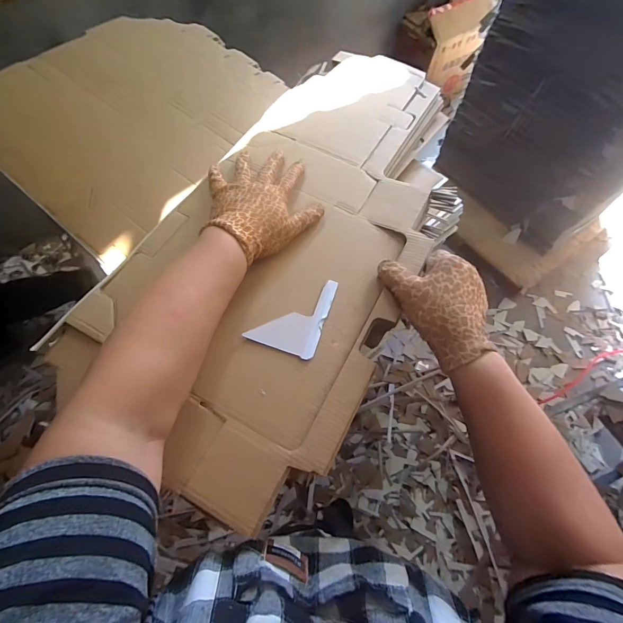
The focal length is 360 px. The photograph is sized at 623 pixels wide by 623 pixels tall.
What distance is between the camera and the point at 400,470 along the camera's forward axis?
4.412 feet

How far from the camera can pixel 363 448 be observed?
4.545 ft

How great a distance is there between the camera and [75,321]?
35.3cm

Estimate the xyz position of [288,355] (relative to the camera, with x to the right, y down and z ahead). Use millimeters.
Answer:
(-22, 43, 353)

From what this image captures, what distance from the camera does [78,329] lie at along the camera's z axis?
1.156 feet

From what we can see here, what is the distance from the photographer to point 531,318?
1.73 meters

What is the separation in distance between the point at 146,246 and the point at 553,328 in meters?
1.88

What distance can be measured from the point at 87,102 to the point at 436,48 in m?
2.29

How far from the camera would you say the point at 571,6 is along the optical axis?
1.18 meters

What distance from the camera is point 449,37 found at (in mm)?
2189

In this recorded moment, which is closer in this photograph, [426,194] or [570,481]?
[570,481]

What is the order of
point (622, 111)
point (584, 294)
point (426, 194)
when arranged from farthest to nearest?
1. point (584, 294)
2. point (622, 111)
3. point (426, 194)

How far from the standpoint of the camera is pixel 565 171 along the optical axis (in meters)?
1.48

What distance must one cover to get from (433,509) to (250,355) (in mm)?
1246

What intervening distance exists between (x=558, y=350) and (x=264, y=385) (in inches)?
67.72

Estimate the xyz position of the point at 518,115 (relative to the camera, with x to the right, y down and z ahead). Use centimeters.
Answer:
(86.4, -81.5, 148.9)

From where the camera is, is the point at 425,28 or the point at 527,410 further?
the point at 425,28

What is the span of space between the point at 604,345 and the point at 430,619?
1.92 m

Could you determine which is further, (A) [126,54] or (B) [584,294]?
(B) [584,294]

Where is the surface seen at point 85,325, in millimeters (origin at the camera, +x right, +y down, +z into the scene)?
(-224, 14, 354)

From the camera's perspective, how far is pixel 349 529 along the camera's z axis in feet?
4.14

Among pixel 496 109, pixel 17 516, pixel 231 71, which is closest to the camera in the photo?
pixel 17 516

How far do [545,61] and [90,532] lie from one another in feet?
5.99
